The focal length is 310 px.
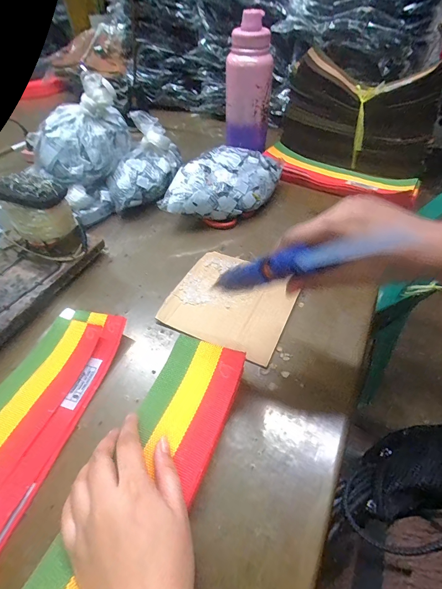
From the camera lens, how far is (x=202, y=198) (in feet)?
1.663

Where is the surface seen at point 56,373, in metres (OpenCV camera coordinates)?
(-0.182, 0.087, 0.339)

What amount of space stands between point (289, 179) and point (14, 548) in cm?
66.9

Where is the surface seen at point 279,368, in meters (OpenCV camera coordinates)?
(0.068, 0.086, 0.355)

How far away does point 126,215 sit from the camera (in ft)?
1.891

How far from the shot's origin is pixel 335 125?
25.27 inches

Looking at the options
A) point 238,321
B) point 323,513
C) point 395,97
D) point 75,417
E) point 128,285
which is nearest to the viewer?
point 323,513

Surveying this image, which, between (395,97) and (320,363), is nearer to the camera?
(320,363)

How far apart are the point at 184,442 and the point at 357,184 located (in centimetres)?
56.7

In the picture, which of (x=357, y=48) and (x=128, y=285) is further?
(x=357, y=48)

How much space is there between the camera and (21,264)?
0.443m

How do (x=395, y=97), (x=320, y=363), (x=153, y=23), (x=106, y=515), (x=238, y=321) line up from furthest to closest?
(x=153, y=23) → (x=395, y=97) → (x=238, y=321) → (x=320, y=363) → (x=106, y=515)

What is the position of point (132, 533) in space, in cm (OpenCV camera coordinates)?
(-5.7, 15.3, 19.6)

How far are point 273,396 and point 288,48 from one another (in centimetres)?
78.0

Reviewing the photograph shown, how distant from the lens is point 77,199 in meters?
0.524

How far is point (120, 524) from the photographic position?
199mm

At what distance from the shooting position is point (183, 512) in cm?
22.2

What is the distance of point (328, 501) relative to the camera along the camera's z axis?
268mm

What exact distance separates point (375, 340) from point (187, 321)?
8.80 inches

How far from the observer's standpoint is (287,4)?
0.670 metres

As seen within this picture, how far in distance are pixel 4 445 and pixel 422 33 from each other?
0.935 metres

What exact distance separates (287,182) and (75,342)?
0.507 m

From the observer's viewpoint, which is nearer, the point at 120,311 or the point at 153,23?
the point at 120,311
